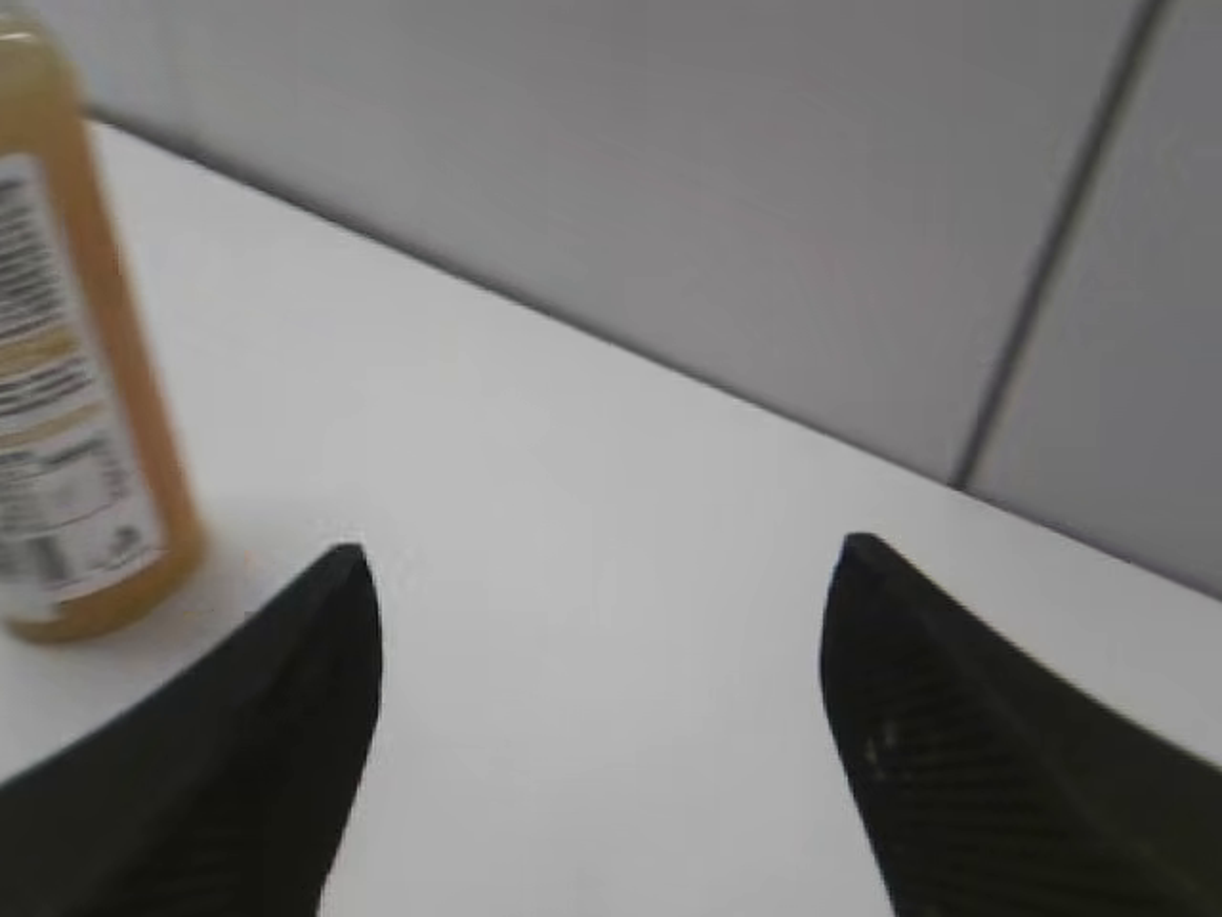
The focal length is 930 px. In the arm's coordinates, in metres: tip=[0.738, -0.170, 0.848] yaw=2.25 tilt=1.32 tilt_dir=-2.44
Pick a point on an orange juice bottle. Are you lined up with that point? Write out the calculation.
Orange juice bottle: at (100, 524)
Going straight down, the gripper lands at: (631, 911)
Gap right in the image ≈ -0.115 m
Gap up in the image ≈ 0.075 m
Image right, in the arm's axes = (cos(yaw), sin(yaw)) = (cos(2.25), sin(2.25)) = (-0.628, 0.778)
Image up, in the arm's axes = (-sin(yaw), cos(yaw)) = (-0.778, -0.628)
Move = gap right * image right + gap up * image up = -0.115 * (-0.628, 0.778) + 0.075 * (-0.778, -0.628) = (0.014, -0.137) m
New position = tip + move = (0.738, -0.170) + (0.014, -0.137) = (0.752, -0.307) m
Distance to move = sqrt(0.014^2 + (-0.137)^2) = 0.138 m
Lined up (within 0.02 m)? 0.138 >= 0.02, so no
